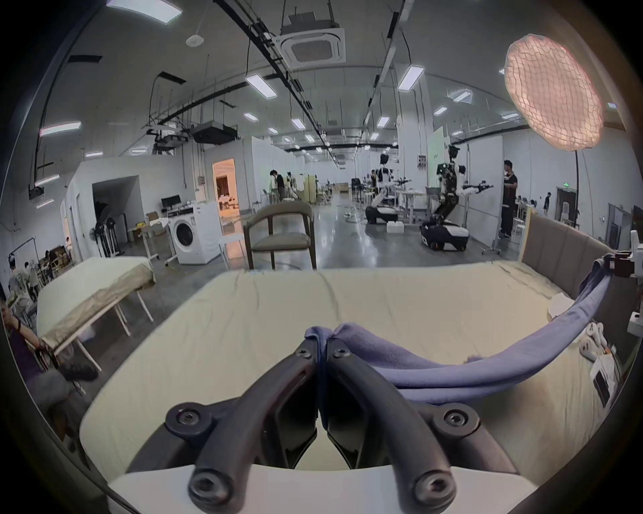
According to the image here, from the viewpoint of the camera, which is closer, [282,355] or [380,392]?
[380,392]

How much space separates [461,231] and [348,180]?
5.73 m

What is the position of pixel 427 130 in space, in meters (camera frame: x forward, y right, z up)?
(4.425, 3.266, 3.954)

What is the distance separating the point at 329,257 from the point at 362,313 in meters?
1.88

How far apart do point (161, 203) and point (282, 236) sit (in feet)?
21.68

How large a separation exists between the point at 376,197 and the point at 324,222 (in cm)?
137.3

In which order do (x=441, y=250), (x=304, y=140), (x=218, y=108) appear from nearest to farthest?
1. (x=441, y=250)
2. (x=218, y=108)
3. (x=304, y=140)

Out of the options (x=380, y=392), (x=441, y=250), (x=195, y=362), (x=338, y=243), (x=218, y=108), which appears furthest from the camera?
(x=218, y=108)

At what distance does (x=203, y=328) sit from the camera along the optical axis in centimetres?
56.7

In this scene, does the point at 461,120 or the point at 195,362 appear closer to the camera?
the point at 195,362

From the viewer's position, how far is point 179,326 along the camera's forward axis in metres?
0.57

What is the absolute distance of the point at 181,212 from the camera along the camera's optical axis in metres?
2.10

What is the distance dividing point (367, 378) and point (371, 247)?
276.4cm

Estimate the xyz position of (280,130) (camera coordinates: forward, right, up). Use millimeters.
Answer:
(6646, -1716, 5307)

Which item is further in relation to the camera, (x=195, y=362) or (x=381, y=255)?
(x=381, y=255)

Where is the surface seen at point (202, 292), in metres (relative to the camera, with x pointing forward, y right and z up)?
(0.810, -0.587, -0.173)

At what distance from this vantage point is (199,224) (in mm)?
2206

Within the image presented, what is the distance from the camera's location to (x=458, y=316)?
1.761 feet

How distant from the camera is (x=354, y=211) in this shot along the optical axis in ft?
17.95

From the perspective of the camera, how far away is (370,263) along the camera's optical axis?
7.303ft

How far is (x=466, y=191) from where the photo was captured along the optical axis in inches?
77.84

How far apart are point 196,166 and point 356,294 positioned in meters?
8.01

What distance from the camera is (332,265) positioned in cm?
225.1
